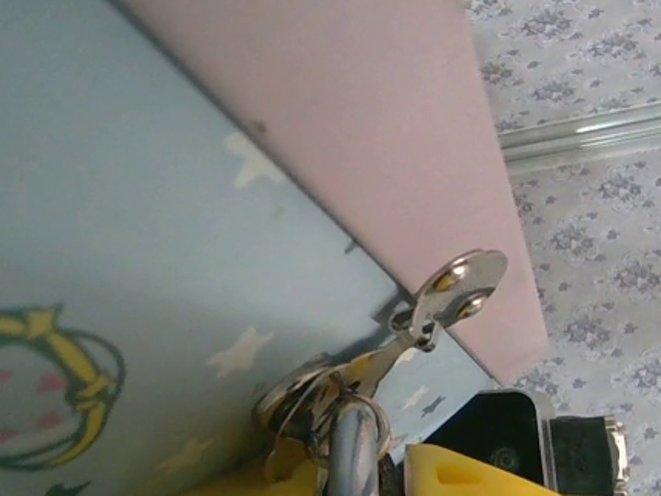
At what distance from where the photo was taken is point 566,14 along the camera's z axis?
59.2cm

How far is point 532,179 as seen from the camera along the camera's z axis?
0.781 m

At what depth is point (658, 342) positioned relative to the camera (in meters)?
0.654

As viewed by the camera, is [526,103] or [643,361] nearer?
[643,361]

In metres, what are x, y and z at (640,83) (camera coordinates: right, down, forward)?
(0.360, -0.191, 0.686)

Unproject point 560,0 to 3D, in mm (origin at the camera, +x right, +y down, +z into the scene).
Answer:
(222, -239, 575)

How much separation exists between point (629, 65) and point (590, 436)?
603mm

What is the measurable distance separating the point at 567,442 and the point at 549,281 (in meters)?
0.581

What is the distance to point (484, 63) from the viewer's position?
2.162 ft

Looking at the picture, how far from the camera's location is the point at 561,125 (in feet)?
2.472

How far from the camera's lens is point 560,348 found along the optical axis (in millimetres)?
691

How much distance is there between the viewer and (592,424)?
0.585 ft

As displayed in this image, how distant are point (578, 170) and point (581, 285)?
15.5 cm

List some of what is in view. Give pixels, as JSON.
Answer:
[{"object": "pale blue tin", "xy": [54, 194]}]

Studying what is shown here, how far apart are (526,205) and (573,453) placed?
632 mm

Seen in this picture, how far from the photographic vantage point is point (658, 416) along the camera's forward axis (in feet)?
2.058

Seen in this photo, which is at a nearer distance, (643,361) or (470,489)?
(470,489)

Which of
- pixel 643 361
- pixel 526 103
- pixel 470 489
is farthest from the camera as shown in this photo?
pixel 526 103
